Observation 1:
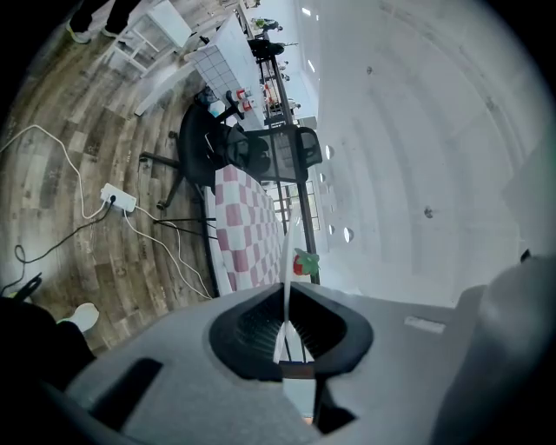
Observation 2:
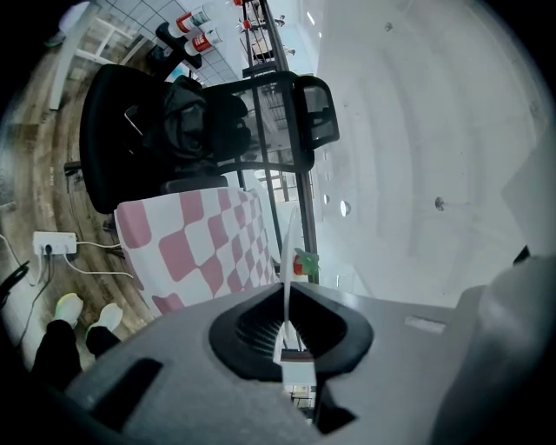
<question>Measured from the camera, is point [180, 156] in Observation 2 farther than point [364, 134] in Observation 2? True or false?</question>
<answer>False.</answer>
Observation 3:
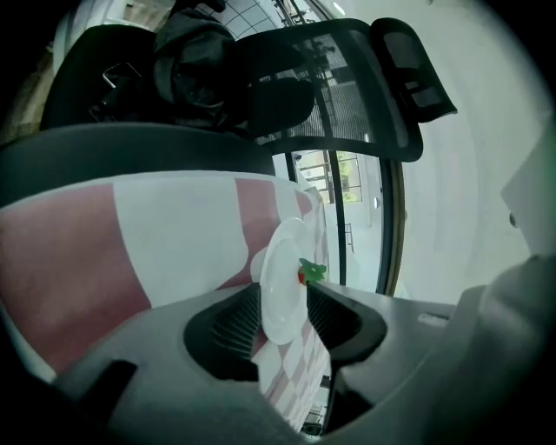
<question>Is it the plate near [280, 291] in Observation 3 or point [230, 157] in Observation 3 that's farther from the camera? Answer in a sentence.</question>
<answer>Of the two, the plate near [280, 291] in Observation 3 and point [230, 157] in Observation 3, the farther is the plate near [280, 291] in Observation 3.</answer>
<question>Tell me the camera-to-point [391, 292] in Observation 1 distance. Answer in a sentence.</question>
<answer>Along the camera's viewing axis, point [391, 292] in Observation 1 is 2.56 m out.</answer>
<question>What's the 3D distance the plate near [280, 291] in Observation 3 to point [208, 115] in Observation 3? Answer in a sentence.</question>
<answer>Taking depth into account, the plate near [280, 291] in Observation 3 and point [208, 115] in Observation 3 are 0.33 m apart.</answer>
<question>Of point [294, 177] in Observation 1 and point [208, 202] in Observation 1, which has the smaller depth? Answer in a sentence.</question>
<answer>From the camera's viewpoint, the closer of point [294, 177] in Observation 1 and point [208, 202] in Observation 1 is point [294, 177] in Observation 1.</answer>
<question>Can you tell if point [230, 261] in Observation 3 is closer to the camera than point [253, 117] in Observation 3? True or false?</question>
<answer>True.</answer>
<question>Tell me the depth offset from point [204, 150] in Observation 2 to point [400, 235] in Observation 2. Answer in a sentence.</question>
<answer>The camera's distance to point [400, 235] in Observation 2 is greater than its distance to point [204, 150] in Observation 2 by 2.29 m.</answer>
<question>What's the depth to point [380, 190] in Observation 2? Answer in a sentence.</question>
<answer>The z-distance from the camera to point [380, 190] in Observation 2 is 3.53 m.</answer>
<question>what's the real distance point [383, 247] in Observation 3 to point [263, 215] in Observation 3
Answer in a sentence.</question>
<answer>Measured point to point, point [383, 247] in Observation 3 and point [263, 215] in Observation 3 are 0.55 m apart.</answer>
